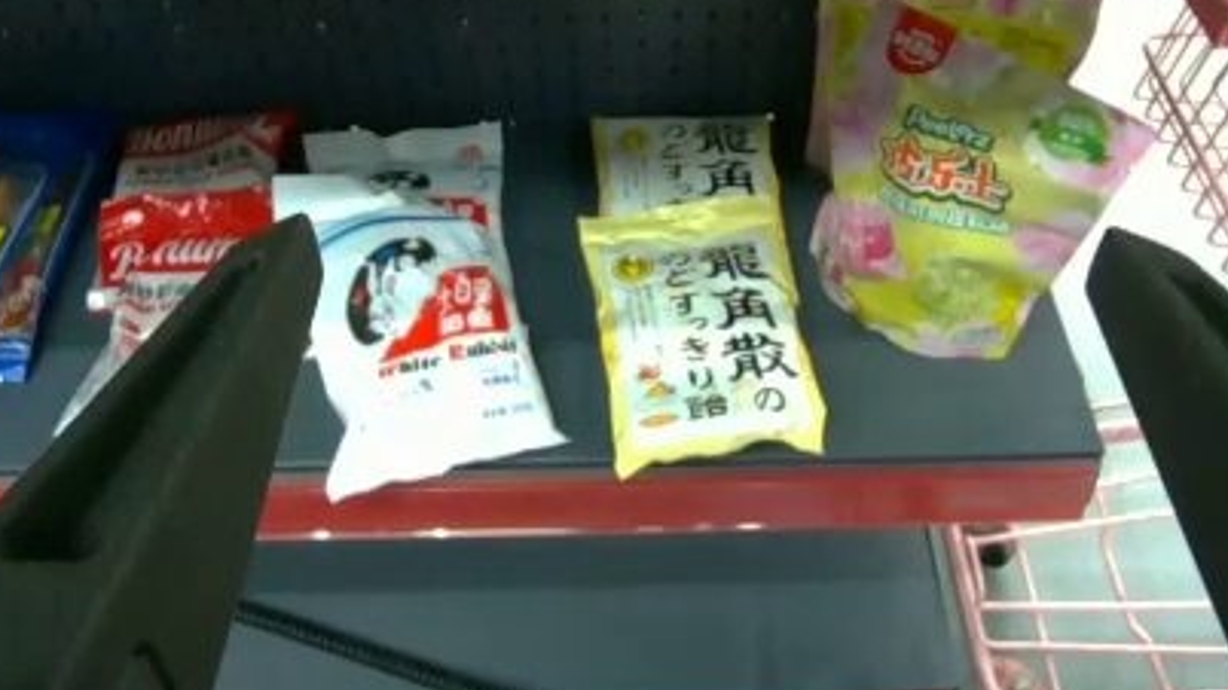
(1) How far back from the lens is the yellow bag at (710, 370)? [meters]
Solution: Around 0.602 m.
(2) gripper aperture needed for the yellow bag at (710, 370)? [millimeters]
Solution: Around 120 mm.
